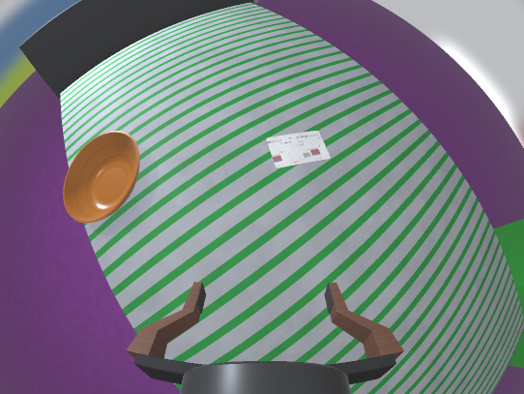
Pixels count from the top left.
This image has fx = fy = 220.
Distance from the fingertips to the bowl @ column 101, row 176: three hundred twenty-five millimetres.
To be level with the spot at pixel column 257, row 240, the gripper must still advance one hundred thirty-eight millimetres.
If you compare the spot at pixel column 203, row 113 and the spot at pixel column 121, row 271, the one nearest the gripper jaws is the spot at pixel column 121, row 271.
